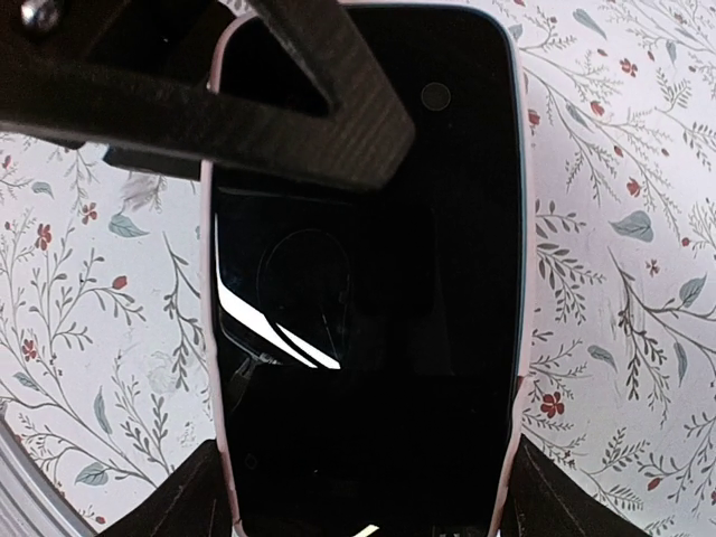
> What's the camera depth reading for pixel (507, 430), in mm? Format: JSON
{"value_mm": 79}
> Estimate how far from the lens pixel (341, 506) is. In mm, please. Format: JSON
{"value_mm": 82}
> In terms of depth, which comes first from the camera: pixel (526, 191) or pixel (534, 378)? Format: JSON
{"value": "pixel (526, 191)"}
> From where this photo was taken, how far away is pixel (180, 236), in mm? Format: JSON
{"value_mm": 191}
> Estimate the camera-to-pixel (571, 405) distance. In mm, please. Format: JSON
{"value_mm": 170}
